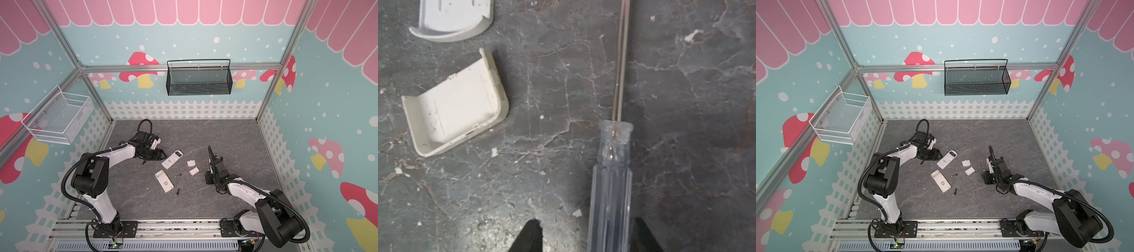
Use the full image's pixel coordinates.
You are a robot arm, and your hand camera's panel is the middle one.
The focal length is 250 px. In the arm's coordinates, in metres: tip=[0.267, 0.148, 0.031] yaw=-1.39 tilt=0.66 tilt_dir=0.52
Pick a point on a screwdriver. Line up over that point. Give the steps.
Screwdriver: pixel (610, 209)
Going straight down, the gripper lands at: (595, 218)
Gap right in the image: about 0.007 m
Gap up in the image: about 0.005 m
Image right, in the arm's axes = (cos(yaw), sin(yaw)) = (cos(-1.39), sin(-1.39)) = (0.180, -0.984)
Image up, in the arm's axes = (-sin(yaw), cos(yaw)) = (0.984, 0.180)
Move = gap right * image right + gap up * image up = 0.007 * (0.180, -0.984) + 0.005 * (0.984, 0.180) = (0.006, -0.006) m
New position = tip + move = (0.267, 0.148) + (0.006, -0.006) = (0.273, 0.142) m
Length of the move = sqrt(0.006^2 + (-0.006)^2) = 0.008 m
Lined up before the move (within 0.02 m)? 0.008 < 0.02, so yes
